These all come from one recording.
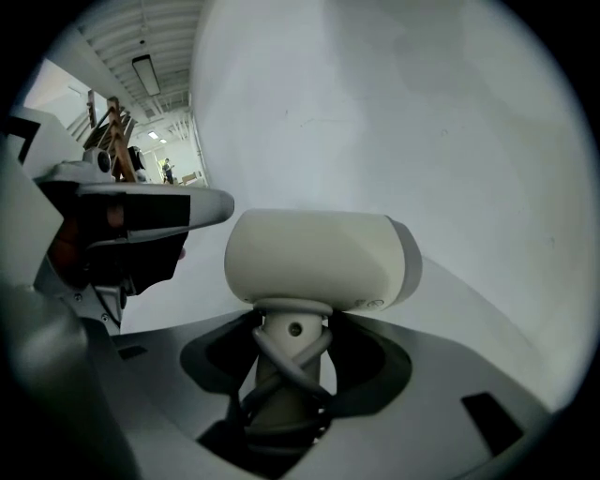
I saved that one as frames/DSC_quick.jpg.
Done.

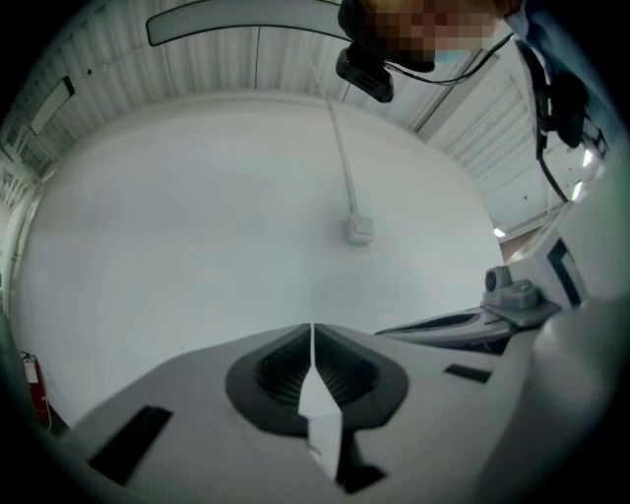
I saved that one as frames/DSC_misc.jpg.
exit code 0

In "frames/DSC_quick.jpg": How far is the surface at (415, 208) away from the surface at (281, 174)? 0.357 m.
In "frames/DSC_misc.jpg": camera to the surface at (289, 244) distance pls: 0.431 m.
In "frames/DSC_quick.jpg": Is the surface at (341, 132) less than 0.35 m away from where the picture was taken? Yes.
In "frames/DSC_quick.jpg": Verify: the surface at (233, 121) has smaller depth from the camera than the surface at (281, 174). No.
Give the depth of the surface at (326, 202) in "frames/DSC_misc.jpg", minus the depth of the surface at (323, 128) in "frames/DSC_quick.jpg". 0.286 m.
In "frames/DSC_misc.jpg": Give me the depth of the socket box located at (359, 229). 0.457 m.
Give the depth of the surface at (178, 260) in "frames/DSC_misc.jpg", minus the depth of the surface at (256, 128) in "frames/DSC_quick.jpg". -0.057 m.
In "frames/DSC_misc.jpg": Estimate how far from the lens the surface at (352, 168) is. 0.606 m.
